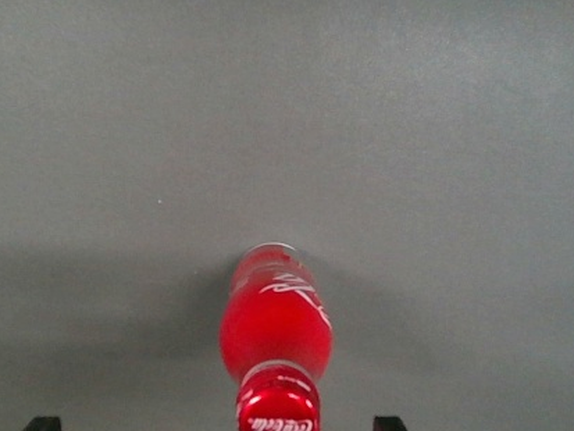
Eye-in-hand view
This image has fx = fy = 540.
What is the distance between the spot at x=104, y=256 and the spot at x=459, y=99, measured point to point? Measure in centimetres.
25 cm
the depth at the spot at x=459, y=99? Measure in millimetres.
344 mm
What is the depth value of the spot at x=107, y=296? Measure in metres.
0.35 m
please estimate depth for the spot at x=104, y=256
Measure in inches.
14 in
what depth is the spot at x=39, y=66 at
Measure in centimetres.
33 cm
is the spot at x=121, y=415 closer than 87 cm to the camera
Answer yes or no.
Yes
